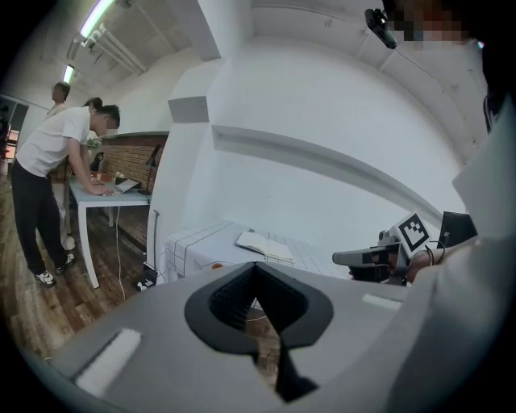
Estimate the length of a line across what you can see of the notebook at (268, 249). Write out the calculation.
Actual span ≈ 30.1 cm
Edges: (238, 236), (293, 260)
Span in pixels = √((293 - 238)² + (260 - 236)²) = 60 px
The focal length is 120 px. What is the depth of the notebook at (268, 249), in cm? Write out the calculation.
Distance from the camera = focal length · actual span / span in pixels = 120 · 30.1 / 60 = 60.2 cm
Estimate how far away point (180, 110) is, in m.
0.759
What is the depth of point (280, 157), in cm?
95.0
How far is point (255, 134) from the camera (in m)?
0.874
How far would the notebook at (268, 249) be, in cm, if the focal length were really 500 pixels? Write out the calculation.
Distance from the camera = focal length · actual span / span in pixels = 500 · 30.1 / 60 = 250.8 cm
